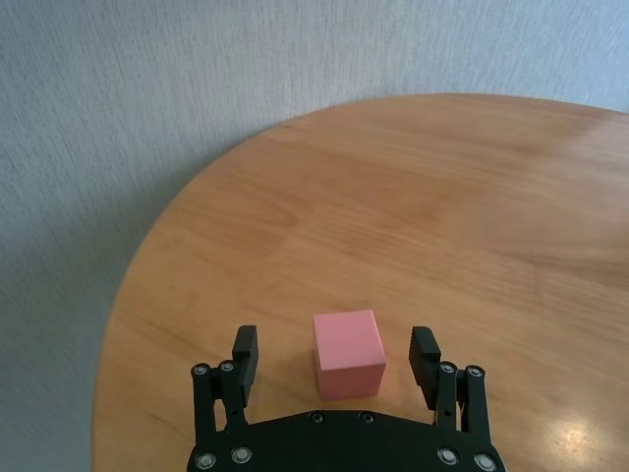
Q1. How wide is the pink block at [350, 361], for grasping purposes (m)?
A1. Approximately 0.031 m

